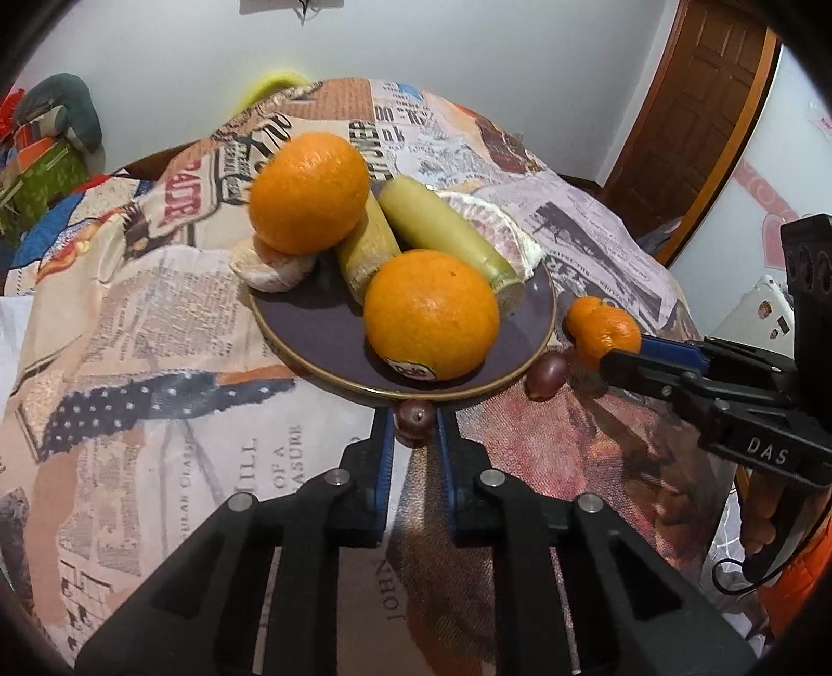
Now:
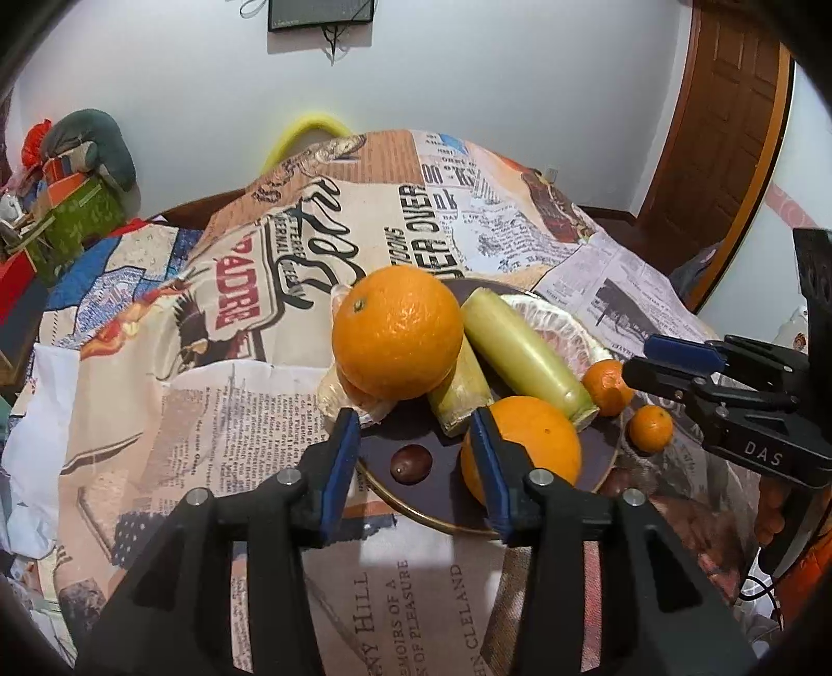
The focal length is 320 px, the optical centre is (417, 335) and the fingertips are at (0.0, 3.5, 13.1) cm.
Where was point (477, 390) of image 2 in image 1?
[385, 248]
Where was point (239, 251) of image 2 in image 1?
[188, 169]
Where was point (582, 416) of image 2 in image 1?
[503, 284]
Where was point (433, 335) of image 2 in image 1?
[332, 174]
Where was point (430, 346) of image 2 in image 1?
[329, 186]
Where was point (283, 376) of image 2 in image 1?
[209, 258]
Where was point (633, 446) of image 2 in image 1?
[572, 340]
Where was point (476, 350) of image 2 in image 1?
[393, 226]
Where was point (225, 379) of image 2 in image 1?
[156, 262]
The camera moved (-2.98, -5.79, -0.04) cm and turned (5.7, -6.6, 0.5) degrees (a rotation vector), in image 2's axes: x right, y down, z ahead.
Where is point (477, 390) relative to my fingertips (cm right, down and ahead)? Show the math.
Same point in image 1: (385, 248)
Lens distortion: small
Without the rotation = (385, 248) rotated by (-5.7, 6.6, -0.5) degrees = (422, 282)
Parallax in y = 282 − 390 = -108 px
Pixels from centre = 282 − 335 = -53 px
Depth = (focal length × move down − pixels from centre × move ahead) ÷ parallax = (320 × (-5.79) − (-53) × (-0.04)) ÷ (-108) = (-1852.8 − 2.12) ÷ (-108) = -1854.92 ÷ (-108) = 17.2 cm
Right of the camera = (x − centre x) × depth ÷ focal length = (477 − 417) × 17.2 ÷ 320 = 3.2 cm
Down from the camera = (y − centre y) × depth ÷ focal length = (390 − 335) × 17.2 ÷ 320 = 3.0 cm
Offset = (right, down, depth) − fingertips = (3.2, 3.0, 17.2) − (0.0, 3.5, 13.1) = (3.2, -0.5, 4.1) cm
Would the fingertips close on that exact spot? no
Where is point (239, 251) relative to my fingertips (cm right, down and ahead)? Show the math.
Same point in image 1: (188, 169)
Lens distortion: too large to triangulate
Depth by eye ≈ 26.8 cm
Right of the camera ≈ -17.2 cm
Down from the camera ≈ -8.1 cm
Offset = (right, down, depth) − fingertips = (-17.2, -8.1, 26.8) − (0.0, 3.5, 13.1) = (-17.2, -11.6, 13.7) cm
Would the fingertips close on that exact spot? no
